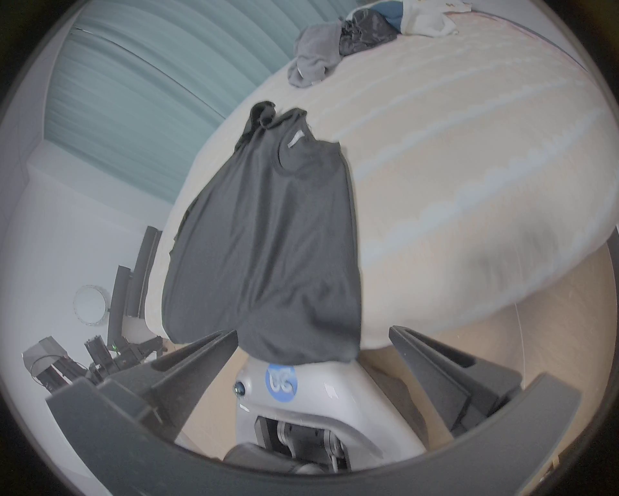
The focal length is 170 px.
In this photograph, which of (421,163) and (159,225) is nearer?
(421,163)

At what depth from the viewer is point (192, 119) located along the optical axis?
113.3cm

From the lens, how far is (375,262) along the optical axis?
0.115 m

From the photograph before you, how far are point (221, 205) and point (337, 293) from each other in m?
0.296

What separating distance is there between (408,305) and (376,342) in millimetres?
37

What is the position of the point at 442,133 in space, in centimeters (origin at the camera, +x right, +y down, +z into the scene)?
(12.0, -10.3, 10.5)

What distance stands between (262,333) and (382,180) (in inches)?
7.07

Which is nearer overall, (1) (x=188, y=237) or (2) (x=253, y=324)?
(2) (x=253, y=324)

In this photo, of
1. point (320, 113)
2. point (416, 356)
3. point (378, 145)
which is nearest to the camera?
point (416, 356)

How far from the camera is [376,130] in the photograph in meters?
0.150

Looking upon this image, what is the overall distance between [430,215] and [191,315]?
375 mm

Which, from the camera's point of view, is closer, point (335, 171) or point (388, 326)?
point (388, 326)

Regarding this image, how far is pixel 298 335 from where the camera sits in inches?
5.08

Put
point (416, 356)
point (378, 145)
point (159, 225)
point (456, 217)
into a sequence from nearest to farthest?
1. point (416, 356)
2. point (456, 217)
3. point (378, 145)
4. point (159, 225)

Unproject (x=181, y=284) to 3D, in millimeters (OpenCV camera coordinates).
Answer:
(-298, 85, 329)

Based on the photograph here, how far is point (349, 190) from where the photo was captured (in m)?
0.143

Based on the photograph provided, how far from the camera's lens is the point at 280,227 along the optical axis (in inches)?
7.04

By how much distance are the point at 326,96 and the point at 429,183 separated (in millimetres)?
267

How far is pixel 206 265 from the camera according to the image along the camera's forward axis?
0.874 ft

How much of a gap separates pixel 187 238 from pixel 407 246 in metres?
0.491

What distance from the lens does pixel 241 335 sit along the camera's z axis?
0.168m

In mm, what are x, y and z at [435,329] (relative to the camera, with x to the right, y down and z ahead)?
(84, 54, 88)

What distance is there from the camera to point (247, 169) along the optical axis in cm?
27.8
